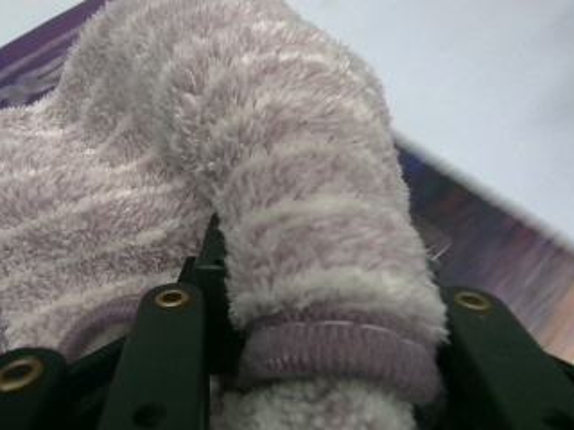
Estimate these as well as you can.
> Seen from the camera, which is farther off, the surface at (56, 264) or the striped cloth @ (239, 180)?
the surface at (56, 264)
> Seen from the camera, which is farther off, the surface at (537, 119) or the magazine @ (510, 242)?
the surface at (537, 119)
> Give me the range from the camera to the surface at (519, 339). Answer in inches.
about 2.5 in
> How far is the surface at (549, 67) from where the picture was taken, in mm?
about 175 mm
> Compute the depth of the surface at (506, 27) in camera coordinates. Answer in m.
about 0.187 m
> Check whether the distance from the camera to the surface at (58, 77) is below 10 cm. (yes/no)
no
